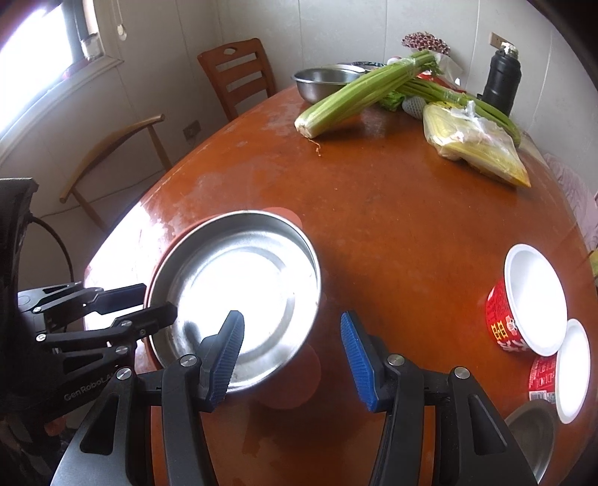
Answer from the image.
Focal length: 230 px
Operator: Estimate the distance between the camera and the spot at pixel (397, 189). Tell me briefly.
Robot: I'd say 25.2 centimetres.
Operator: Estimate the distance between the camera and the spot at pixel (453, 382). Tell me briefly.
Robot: I'd say 5.9 centimetres.
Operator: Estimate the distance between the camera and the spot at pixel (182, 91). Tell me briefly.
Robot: I'd say 80.9 centimetres.
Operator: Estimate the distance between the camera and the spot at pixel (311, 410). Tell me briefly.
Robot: I'd say 13.8 centimetres.
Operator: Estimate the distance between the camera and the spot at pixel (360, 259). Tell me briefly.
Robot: I'd say 20.4 centimetres.
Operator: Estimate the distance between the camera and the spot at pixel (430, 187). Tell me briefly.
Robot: I'd say 25.3 centimetres.
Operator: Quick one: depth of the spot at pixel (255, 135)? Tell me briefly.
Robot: 34.3 centimetres, roughly.
